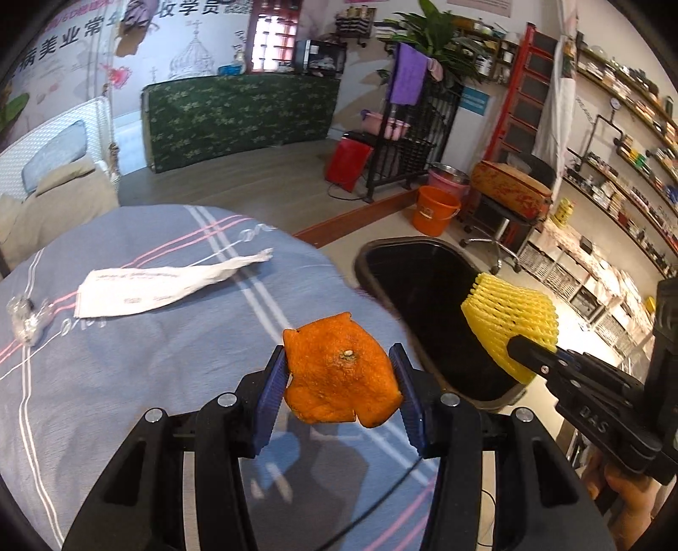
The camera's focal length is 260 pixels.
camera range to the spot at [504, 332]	6.4 inches
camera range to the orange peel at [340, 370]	3.8 inches
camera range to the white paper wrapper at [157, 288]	8.5 inches
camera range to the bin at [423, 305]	19.8 inches
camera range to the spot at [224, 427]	2.4 inches
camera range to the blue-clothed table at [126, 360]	6.4 inches
